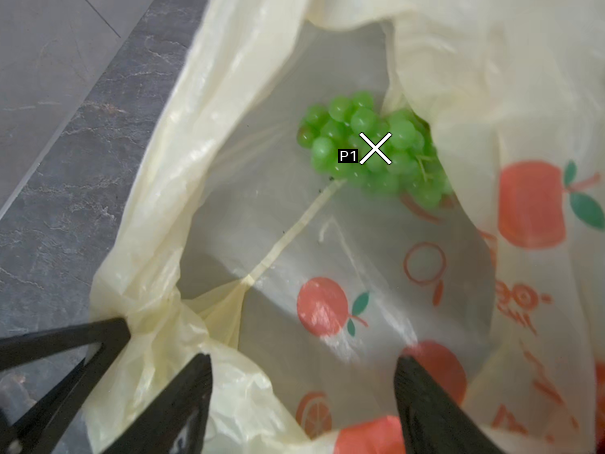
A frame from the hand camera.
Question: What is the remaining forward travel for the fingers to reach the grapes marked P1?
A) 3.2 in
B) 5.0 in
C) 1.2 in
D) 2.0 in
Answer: B

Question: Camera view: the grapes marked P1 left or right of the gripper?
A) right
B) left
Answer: A

